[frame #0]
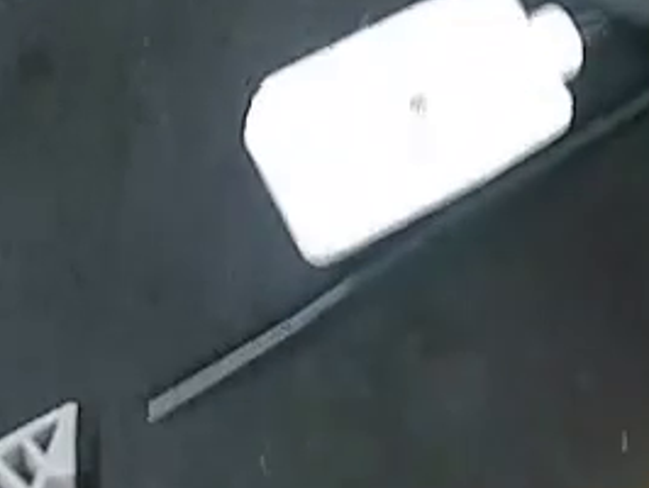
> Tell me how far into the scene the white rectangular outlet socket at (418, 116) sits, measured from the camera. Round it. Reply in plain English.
The white rectangular outlet socket at (418, 116) sits about 19 centimetres away.
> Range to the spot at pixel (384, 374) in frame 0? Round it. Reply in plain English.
It's about 21 centimetres away.
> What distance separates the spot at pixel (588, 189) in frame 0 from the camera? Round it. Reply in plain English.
I'd say 21 centimetres.
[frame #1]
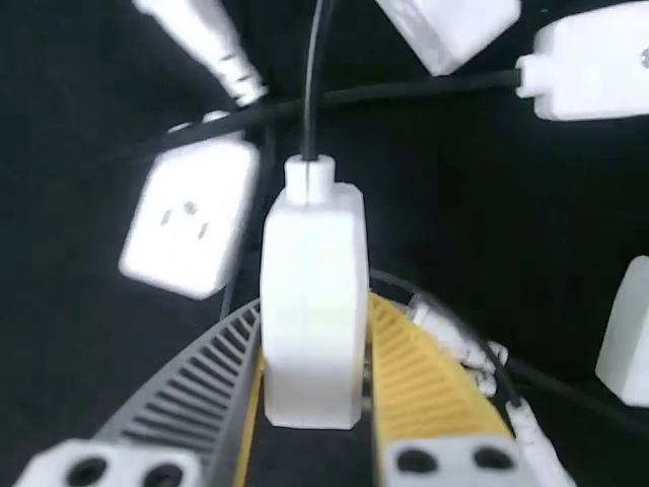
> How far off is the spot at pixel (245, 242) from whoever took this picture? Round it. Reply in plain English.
About 16 centimetres.
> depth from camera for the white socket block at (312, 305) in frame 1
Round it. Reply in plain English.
11 centimetres.
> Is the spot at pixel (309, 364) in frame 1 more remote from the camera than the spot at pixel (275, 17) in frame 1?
No
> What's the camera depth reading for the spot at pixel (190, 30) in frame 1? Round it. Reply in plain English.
Roughly 13 centimetres from the viewpoint.
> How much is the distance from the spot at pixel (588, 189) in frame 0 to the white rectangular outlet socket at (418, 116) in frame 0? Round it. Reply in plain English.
Roughly 4 centimetres.
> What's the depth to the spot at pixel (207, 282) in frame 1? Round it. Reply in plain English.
14 centimetres.
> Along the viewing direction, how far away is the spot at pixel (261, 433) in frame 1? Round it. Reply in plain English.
That's 18 centimetres.
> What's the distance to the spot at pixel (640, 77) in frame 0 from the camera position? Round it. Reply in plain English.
Roughly 21 centimetres from the viewpoint.
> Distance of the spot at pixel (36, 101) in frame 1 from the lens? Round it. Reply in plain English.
15 centimetres or so.
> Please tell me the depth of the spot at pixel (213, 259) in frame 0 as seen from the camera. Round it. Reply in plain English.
The camera is 21 centimetres from the spot at pixel (213, 259) in frame 0.
